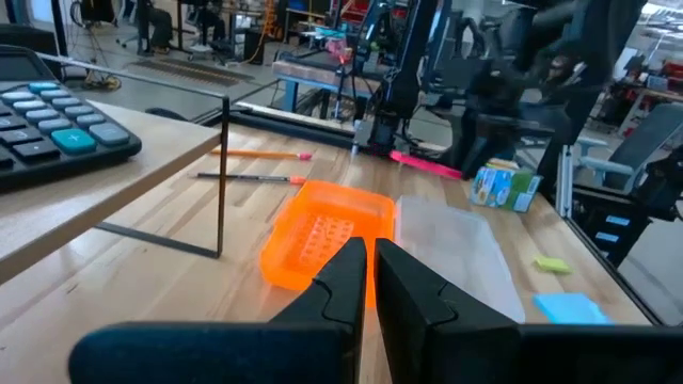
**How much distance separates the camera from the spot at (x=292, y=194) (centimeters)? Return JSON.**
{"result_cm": 55.0}

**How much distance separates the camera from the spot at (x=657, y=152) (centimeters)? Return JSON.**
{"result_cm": 183.3}

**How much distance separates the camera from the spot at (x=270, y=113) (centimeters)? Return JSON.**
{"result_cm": 86.2}

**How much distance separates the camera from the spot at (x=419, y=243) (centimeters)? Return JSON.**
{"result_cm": 48.1}

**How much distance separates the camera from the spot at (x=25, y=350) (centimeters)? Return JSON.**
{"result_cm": 25.9}

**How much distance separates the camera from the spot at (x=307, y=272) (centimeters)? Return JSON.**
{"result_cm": 38.9}

